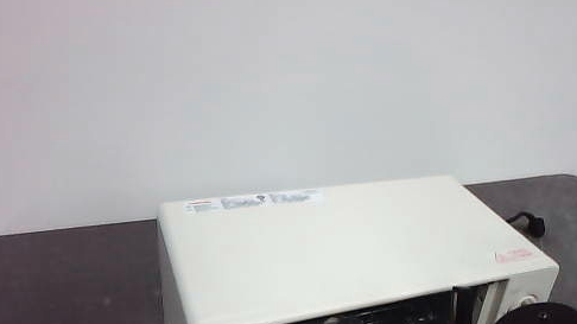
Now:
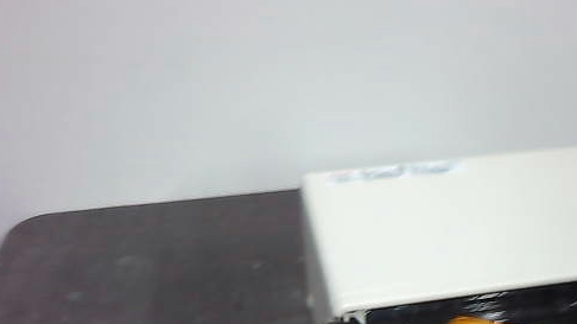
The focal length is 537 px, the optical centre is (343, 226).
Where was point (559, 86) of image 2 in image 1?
[403, 124]
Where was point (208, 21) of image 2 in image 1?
[51, 44]
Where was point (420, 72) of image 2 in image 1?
[277, 106]
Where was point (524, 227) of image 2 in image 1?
[374, 250]
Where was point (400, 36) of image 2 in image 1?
[257, 70]
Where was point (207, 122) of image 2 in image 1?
[49, 149]
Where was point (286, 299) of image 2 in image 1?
out of view
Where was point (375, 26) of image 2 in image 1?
[232, 60]
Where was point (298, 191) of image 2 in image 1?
[155, 221]
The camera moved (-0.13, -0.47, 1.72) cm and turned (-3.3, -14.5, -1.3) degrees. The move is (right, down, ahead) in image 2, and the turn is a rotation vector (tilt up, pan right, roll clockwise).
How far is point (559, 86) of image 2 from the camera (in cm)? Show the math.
In image 1: (403, 124)
Lens distortion: small
Corrected for the turn = (403, 124) rotated by (3.3, 14.5, 1.3) degrees = (553, 87)
Shift in x = 553 − 559 = -6 px, too small to triangulate
Estimated depth ≈ 87.7 cm
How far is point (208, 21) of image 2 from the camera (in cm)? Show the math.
In image 1: (51, 44)
Lens distortion: small
Corrected for the turn = (51, 44) rotated by (3.3, 14.5, 1.3) degrees = (209, 23)
Shift in y = 23 − 21 = 2 px, too small to triangulate
Estimated depth ≈ 73.7 cm
